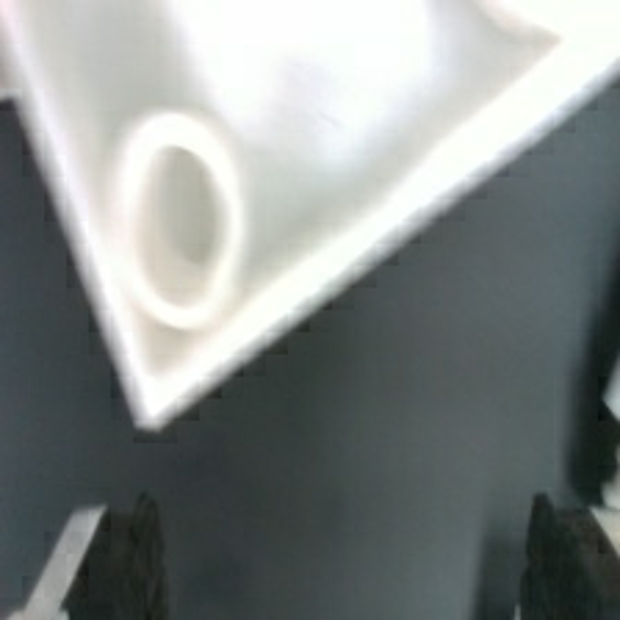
I wonder if point (142, 117) is further away from the camera than point (336, 543).
no
What's the spatial distance between point (78, 267) and the tabletop at (388, 388) (mm)? Tell me briefly.
The real-world distance between point (78, 267) and the tabletop at (388, 388) is approximately 110 mm.
How much distance separates the camera from point (269, 339) (mm)? Tell me briefly.
From the lens, point (269, 339) is about 155 mm away.
